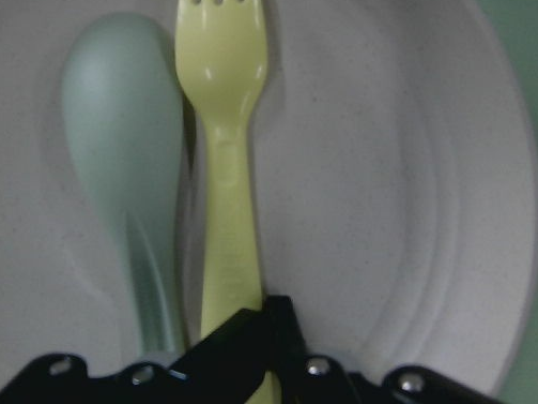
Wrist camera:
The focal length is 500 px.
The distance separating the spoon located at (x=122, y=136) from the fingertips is 7.5 centimeters.
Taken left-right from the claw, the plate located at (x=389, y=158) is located 4.1 centimeters right.
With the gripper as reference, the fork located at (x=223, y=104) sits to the left.
